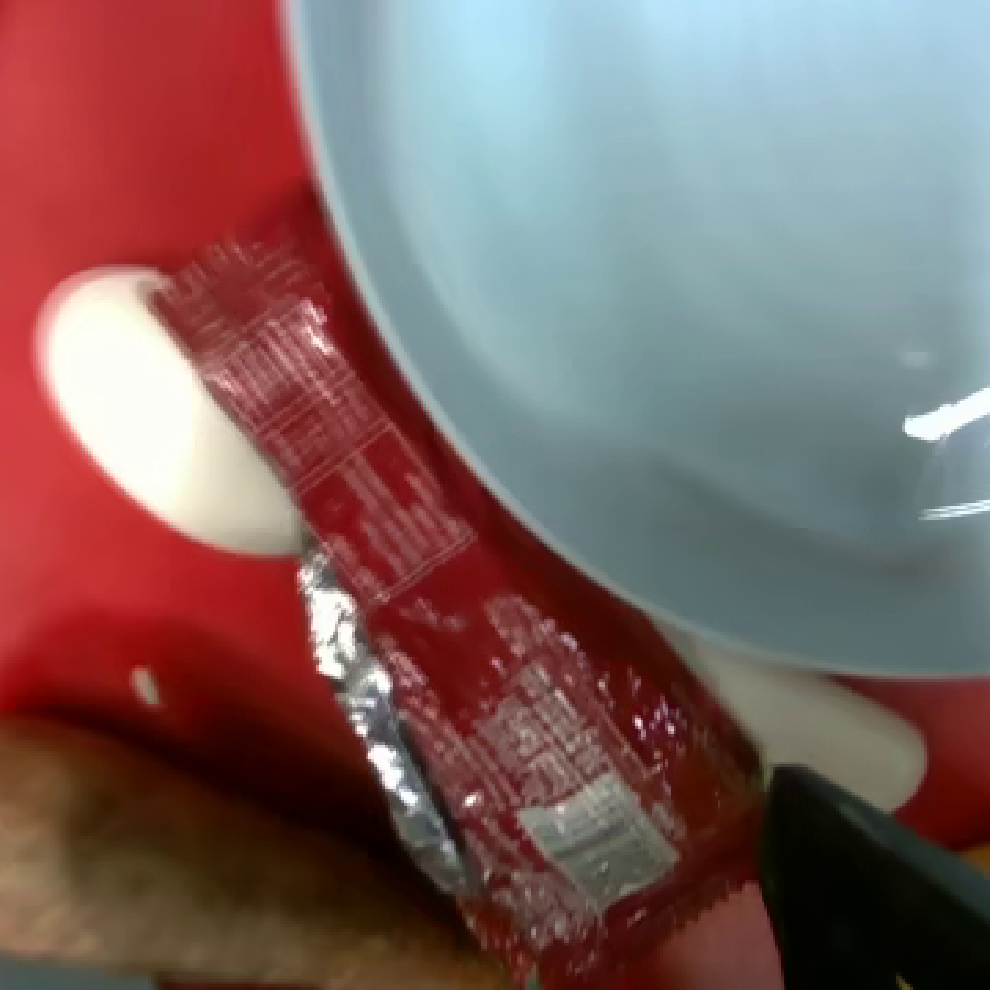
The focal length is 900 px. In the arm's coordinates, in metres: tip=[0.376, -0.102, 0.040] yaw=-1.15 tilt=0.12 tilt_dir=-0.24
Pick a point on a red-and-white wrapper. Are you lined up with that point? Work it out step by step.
Red-and-white wrapper: at (449, 661)
Where the gripper would land: (346, 668)
Offset right in the image ≈ 0.014 m
Offset up in the image ≈ 0.002 m
Image right, in the arm's axes = (cos(yaw), sin(yaw)) = (cos(-1.15), sin(-1.15)) = (0.408, -0.913)
Image up, in the arm's axes = (-sin(yaw), cos(yaw)) = (0.913, 0.408)
Move = offset right × image right + offset up × image up = 0.014 × (0.408, -0.913) + 0.002 × (0.913, 0.408) = (0.008, -0.012) m
New position = tip + move = (0.376, -0.102) + (0.008, -0.012) = (0.384, -0.114) m
Distance to move = √(0.008² + (-0.012)²) = 0.014 m
Lined up (within 0.02 m)? 0.014 < 0.02, so yes
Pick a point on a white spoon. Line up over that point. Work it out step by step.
White spoon: at (163, 438)
Where the gripper would land: (346, 668)
Offset right in the image ≈ -0.025 m
Offset up in the image ≈ 0.030 m
Image right, in the arm's axes = (cos(yaw), sin(yaw)) = (cos(-1.15), sin(-1.15)) = (0.408, -0.913)
Image up, in the arm's axes = (-sin(yaw), cos(yaw)) = (0.913, 0.408)
Move = offset right × image right + offset up × image up = -0.025 × (0.408, -0.913) + 0.030 × (0.913, 0.408) = (0.017, 0.035) m
New position = tip + move = (0.376, -0.102) + (0.017, 0.035) = (0.393, -0.067) m
Distance to move = √(0.017² + 0.035²) = 0.039 m
Already lined up (within 0.02 m)? 0.039 ≥ 0.02, so no
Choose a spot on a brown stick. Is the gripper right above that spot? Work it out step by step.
Brown stick: at (177, 853)
Where the gripper would land: (346, 668)
Offset right in the image ≈ -0.026 m
Offset up in the image ≈ -0.030 m
Image right, in the arm's axes = (cos(yaw), sin(yaw)) = (cos(-1.15), sin(-1.15)) = (0.408, -0.913)
Image up, in the arm's axes = (-sin(yaw), cos(yaw)) = (0.913, 0.408)
Move = offset right × image right + offset up × image up = -0.026 × (0.408, -0.913) + (-0.030) × (0.913, 0.408) = (-0.038, 0.011) m
New position = tip + move = (0.376, -0.102) + (-0.038, 0.011) = (0.338, -0.091) m
Distance to move = √((-0.038)² + 0.011²) = 0.040 m
Lined up (within 0.02 m)? 0.040 ≥ 0.02, so no
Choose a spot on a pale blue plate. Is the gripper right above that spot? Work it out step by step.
Pale blue plate: at (782, 303)
Where the gripper would land: (346, 668)
Offset right in the image ≈ 0.061 m
Offset up in the image ≈ 0.048 m
Image right, in the arm's axes = (cos(yaw), sin(yaw)) = (cos(-1.15), sin(-1.15)) = (0.408, -0.913)
Image up, in the arm's axes = (-sin(yaw), cos(yaw)) = (0.913, 0.408)
Move = offset right × image right + offset up × image up = 0.061 × (0.408, -0.913) + 0.048 × (0.913, 0.408) = (0.069, -0.036) m
New position = tip + move = (0.376, -0.102) + (0.069, -0.036) = (0.445, -0.138) m
Distance to move = √(0.069² + (-0.036)²) = 0.078 m
Lined up (within 0.02 m)? 0.078 ≥ 0.02, so no
